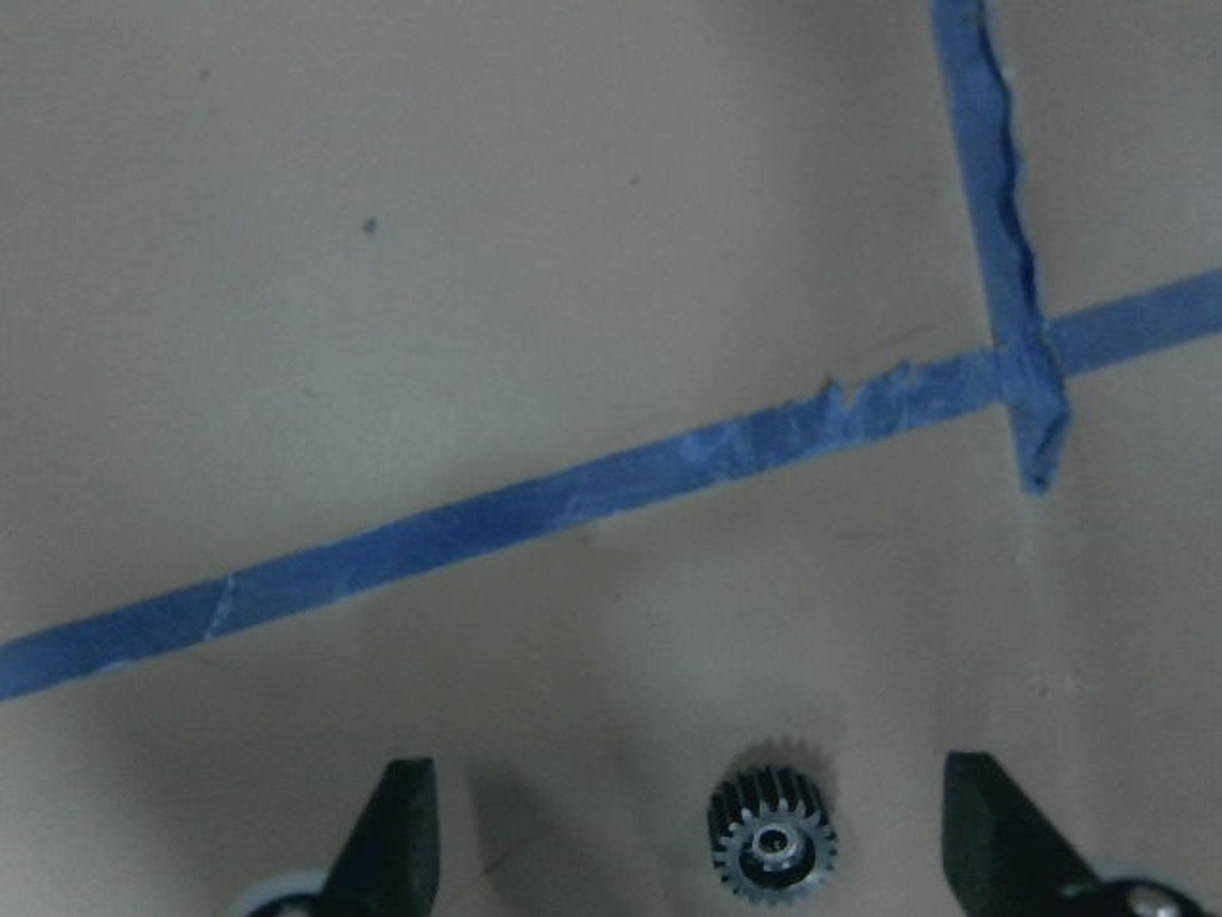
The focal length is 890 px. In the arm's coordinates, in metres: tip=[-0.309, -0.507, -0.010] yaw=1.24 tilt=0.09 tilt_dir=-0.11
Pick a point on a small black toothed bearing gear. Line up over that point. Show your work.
Small black toothed bearing gear: pixel (770, 830)
Going straight down, the gripper lands at: (684, 779)
Gap right in the picture ≈ 0.015 m
Gap up in the picture ≈ -0.007 m
Picture right, in the arm's axes = (cos(yaw), sin(yaw)) = (cos(1.24), sin(1.24)) = (0.325, 0.946)
Picture up, in the arm's axes = (-sin(yaw), cos(yaw)) = (-0.946, 0.325)
Move = gap right × picture right + gap up × picture up = 0.015 × (0.325, 0.946) + (-0.007) × (-0.946, 0.325) = (0.011, 0.012) m
Target = tip + move = (-0.309, -0.507) + (0.011, 0.012) = (-0.298, -0.495) m
Length of the move = √(0.011² + 0.012²) = 0.016 m
Lined up already (within 0.02 m)? 0.016 < 0.02, so yes
